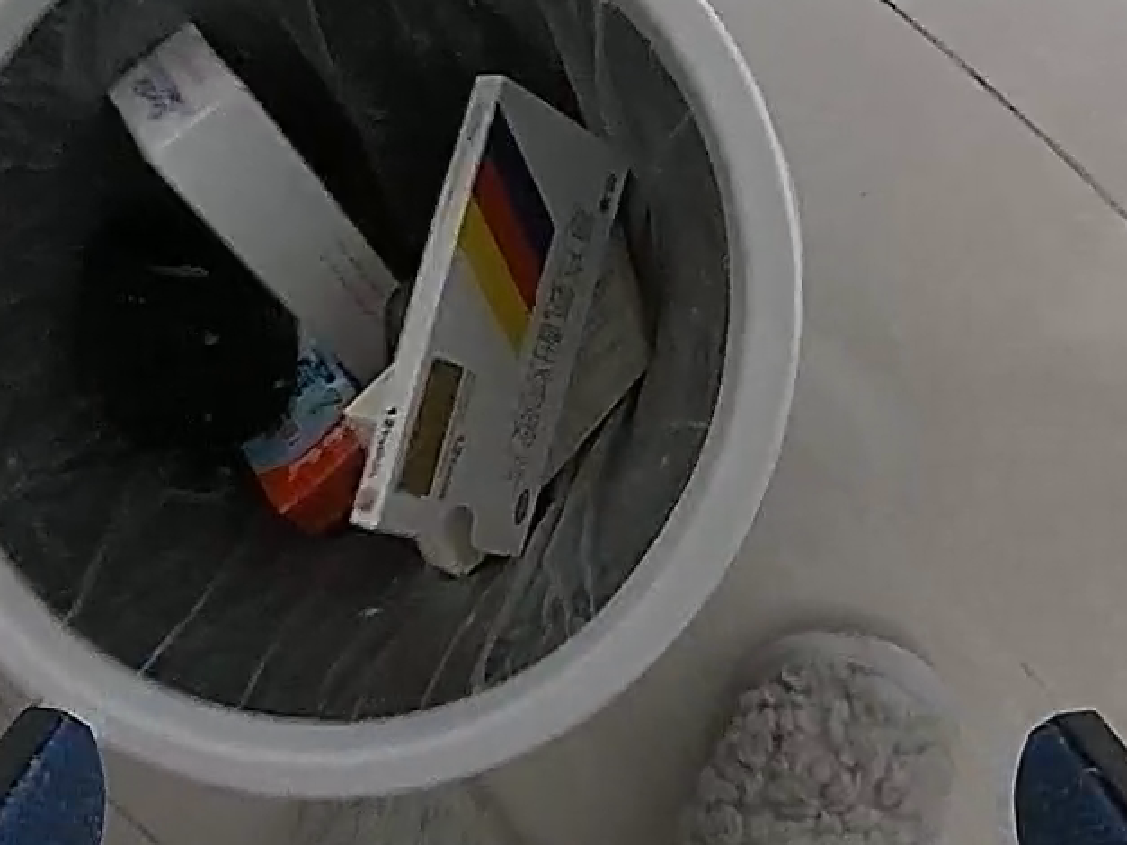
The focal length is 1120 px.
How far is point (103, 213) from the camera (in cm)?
33.4
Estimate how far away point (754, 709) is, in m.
0.489
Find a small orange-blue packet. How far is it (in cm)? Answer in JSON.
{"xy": [306, 471], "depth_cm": 37.7}
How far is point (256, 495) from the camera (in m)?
0.397
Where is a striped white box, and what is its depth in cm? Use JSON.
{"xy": [522, 301], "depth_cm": 33.3}
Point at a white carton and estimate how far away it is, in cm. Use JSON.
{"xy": [252, 193], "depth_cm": 32.0}
